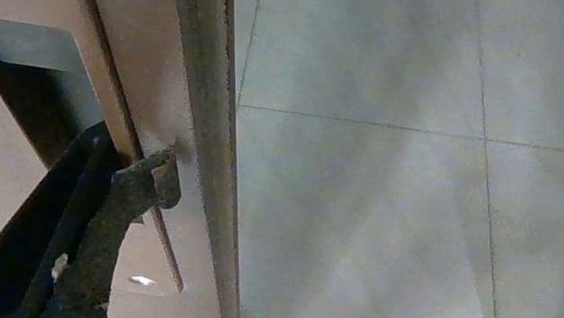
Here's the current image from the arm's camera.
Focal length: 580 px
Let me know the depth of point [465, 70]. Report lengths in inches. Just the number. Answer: 54.0
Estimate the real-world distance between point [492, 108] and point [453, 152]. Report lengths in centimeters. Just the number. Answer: 15.8
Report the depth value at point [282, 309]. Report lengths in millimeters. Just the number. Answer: 1139
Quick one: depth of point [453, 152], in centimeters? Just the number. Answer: 128.1
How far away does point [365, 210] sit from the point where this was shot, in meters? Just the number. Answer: 1.221
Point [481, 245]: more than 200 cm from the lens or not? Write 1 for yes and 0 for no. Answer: 0
